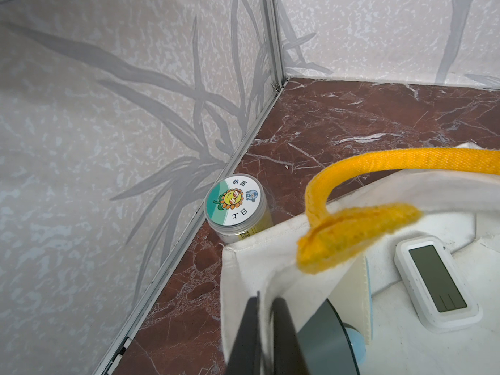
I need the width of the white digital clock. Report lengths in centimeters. 6 cm.
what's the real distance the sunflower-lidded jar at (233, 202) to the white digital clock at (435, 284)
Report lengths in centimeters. 25 cm.
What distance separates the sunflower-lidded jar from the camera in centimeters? 32 cm.
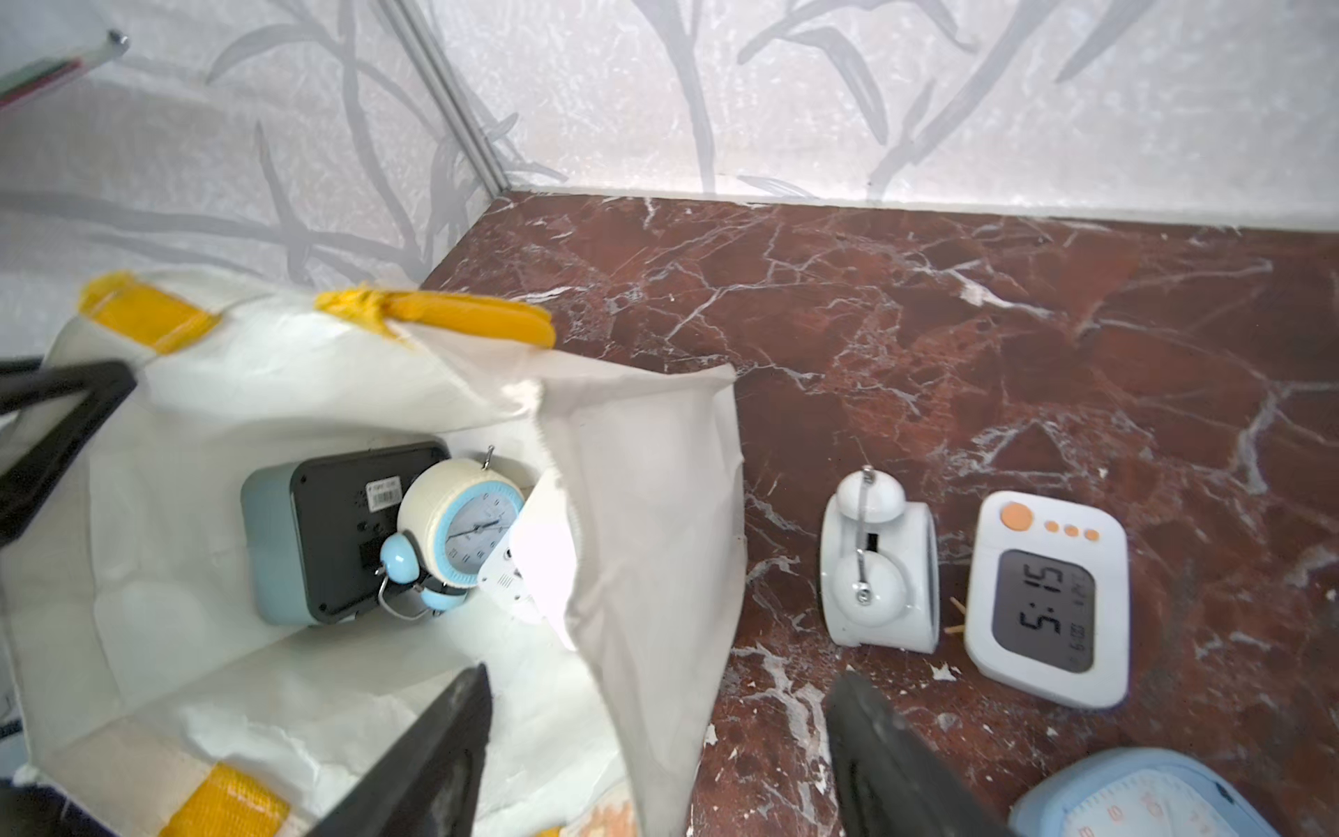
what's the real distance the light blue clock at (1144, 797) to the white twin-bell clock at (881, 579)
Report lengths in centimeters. 14 cm.
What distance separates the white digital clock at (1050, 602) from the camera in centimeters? 25 cm.
